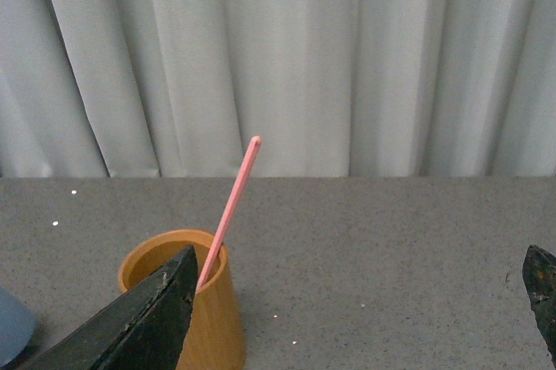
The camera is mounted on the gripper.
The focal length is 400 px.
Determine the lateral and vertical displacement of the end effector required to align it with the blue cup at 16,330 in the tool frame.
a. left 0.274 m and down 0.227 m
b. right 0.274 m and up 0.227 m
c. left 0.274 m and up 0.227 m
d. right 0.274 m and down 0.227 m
a. left 0.274 m and down 0.227 m
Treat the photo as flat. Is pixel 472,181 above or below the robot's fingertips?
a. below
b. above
b. above
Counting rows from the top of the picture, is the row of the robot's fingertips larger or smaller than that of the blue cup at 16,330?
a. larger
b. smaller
b. smaller
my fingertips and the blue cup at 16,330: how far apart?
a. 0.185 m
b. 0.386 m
b. 0.386 m
